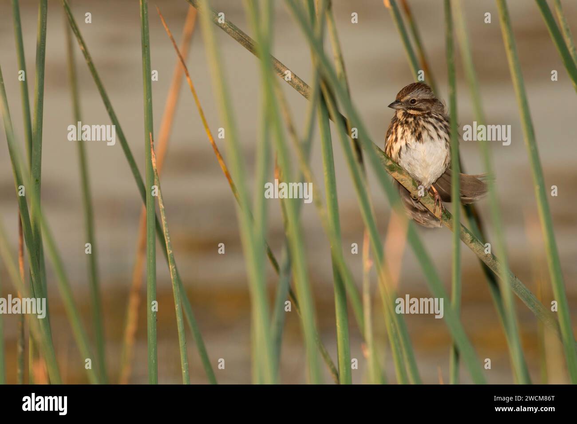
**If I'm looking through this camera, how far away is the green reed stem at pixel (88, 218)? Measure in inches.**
27 inches

